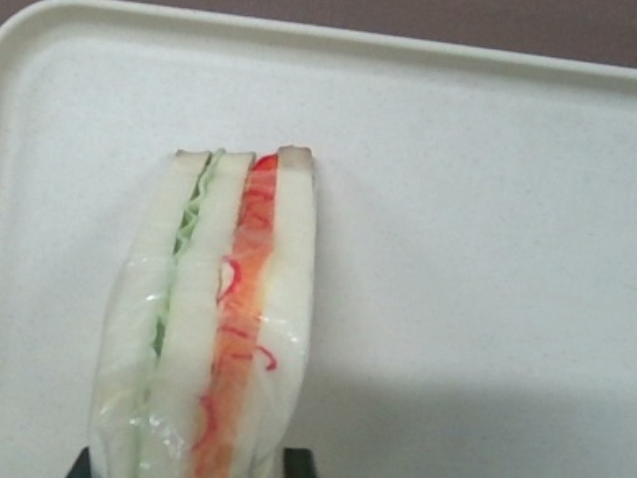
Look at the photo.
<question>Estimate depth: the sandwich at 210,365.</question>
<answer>I'd say 133 millimeters.</answer>
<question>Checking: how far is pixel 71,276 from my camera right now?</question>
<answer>Depth: 213 millimeters.</answer>
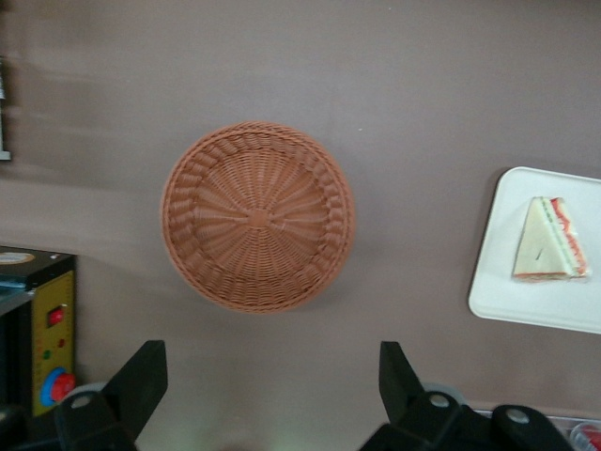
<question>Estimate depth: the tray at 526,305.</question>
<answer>I'd say 647 millimeters.</answer>
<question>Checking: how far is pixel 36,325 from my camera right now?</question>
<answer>Depth: 521 millimeters.</answer>
